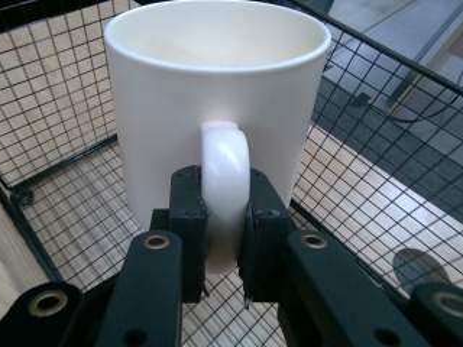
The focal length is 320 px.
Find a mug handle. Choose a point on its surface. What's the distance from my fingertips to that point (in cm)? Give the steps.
Where the fingertips would meet: at (215, 191), depth ≈ 11.2 cm
Mug handle: at (226, 162), depth ≈ 7.8 cm
Ahead = object depth - fingertip depth = 7.8 - 11.2 = -3.4 cm
Right of the fingertips ≈ 0.0 cm
Down from the fingertips ≈ -0.9 cm
Distance = sqrt(ahead^2 + right^2 + down^2) = sqrt((-3.4)^2 + 0.0^2 + (-0.9)^2) = 3.5 cm
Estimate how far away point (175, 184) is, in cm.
8.9
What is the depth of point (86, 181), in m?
0.30
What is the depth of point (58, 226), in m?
0.27
